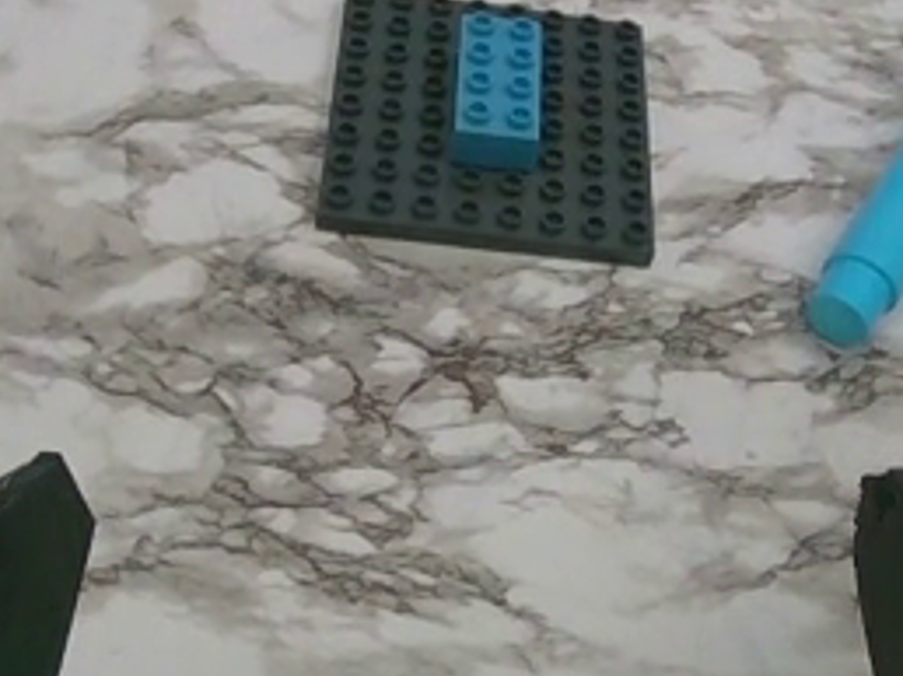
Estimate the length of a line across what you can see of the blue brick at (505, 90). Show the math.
True span ≈ 3.2 cm
Edges: (455, 88), (539, 93)
Apparent span = √((539 − 455)² + (93 − 88)²) = 84 px
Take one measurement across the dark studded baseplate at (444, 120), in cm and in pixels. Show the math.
True span ≈ 12.6 cm
Edges: (332, 107), (648, 144)
Apparent span = √((648 − 332)² + (144 − 107)²) = 318 px
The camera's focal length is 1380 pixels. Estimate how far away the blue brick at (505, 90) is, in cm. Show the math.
Depth = focal length × true span / apparent span = 1380 × 3.2 / 84 = 52.6 cm
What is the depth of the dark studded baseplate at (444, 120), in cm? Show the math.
Depth = focal length × true span / apparent span = 1380 × 12.6 / 318 = 54.7 cm
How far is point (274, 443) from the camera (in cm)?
45.6
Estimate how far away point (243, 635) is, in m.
0.416
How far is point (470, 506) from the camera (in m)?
0.455
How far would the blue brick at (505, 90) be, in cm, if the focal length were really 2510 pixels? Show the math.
Depth = focal length × true span / apparent span = 2510 × 3.2 / 84 = 95.6 cm
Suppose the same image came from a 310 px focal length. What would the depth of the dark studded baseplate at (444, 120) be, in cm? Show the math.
Depth = focal length × true span / apparent span = 310 × 12.6 / 318 = 12.3 cm
